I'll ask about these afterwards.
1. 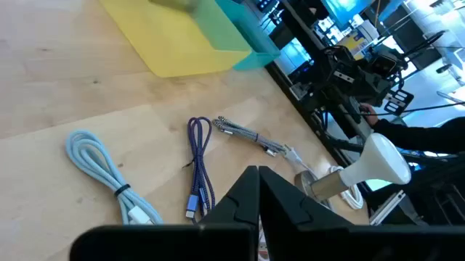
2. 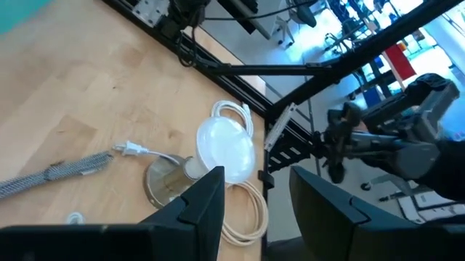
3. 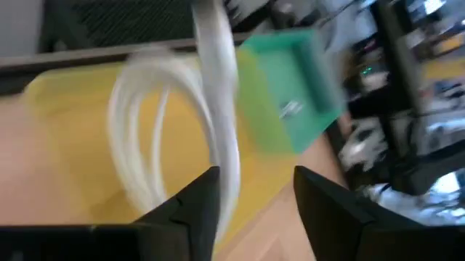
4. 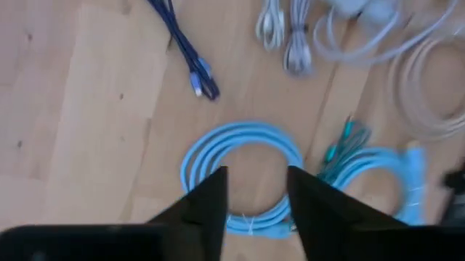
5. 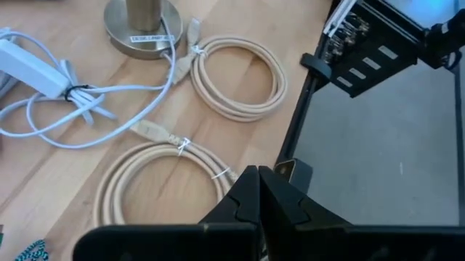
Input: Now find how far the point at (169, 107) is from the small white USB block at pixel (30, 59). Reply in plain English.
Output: A straight line from the small white USB block at pixel (30, 59) to the point at (169, 107) would be 13.6 cm long.
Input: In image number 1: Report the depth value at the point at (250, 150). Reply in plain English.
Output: Along the camera's viewing axis, the point at (250, 150) is 40.4 cm out.
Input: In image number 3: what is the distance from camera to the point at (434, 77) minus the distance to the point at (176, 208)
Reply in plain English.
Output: With the point at (176, 208) set to zero depth, the point at (434, 77) sits at 73.5 cm.
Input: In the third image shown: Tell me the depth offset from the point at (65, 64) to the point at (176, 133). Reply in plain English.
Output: Along the depth axis, the point at (176, 133) lies beyond the point at (65, 64) by 7.1 cm.
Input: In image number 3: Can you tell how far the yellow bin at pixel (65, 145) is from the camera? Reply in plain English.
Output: The z-distance from the camera to the yellow bin at pixel (65, 145) is 20.3 cm.
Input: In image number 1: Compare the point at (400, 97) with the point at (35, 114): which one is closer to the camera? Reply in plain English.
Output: Between the point at (400, 97) and the point at (35, 114), the one closer to the camera is the point at (35, 114).
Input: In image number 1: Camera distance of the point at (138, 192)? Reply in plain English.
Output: Along the camera's viewing axis, the point at (138, 192) is 22.0 cm out.
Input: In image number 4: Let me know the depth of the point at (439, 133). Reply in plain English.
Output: The distance between the lens and the point at (439, 133) is 31.9 cm.
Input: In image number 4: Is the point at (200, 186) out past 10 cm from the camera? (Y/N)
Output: N
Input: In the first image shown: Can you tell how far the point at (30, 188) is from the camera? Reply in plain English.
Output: From where the picture was taken, the point at (30, 188) is about 16.4 cm away.
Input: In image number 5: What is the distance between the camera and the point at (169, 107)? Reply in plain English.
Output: Seen from the camera, the point at (169, 107) lies at a depth of 28.8 cm.
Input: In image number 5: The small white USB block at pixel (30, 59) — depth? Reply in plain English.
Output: Looking through the camera, the small white USB block at pixel (30, 59) is about 21.4 cm away.
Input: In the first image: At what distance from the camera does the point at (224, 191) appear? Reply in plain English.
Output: The point at (224, 191) lies at roughly 30.3 cm from the camera.
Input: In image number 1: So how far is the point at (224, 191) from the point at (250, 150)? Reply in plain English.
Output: The distance from the point at (224, 191) to the point at (250, 150) is 11.8 cm.
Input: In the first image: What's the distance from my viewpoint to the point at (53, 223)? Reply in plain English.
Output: Looking through the camera, the point at (53, 223) is about 16.2 cm away.
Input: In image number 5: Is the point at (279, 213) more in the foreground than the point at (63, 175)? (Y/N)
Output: Y
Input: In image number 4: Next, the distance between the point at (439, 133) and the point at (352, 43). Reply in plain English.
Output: The actual distance between the point at (439, 133) and the point at (352, 43) is close to 18.0 cm.
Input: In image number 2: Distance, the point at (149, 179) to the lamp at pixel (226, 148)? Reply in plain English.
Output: The Euclidean distance from the point at (149, 179) to the lamp at pixel (226, 148) measures 15.7 cm.
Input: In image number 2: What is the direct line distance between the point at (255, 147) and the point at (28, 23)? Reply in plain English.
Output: The point at (28, 23) lies at a distance from the point at (255, 147) of about 50.7 cm.
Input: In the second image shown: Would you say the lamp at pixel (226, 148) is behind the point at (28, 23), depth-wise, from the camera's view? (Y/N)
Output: N
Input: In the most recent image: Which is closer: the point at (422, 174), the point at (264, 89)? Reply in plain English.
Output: Between the point at (422, 174) and the point at (264, 89), the one that comes first in depth is the point at (264, 89).
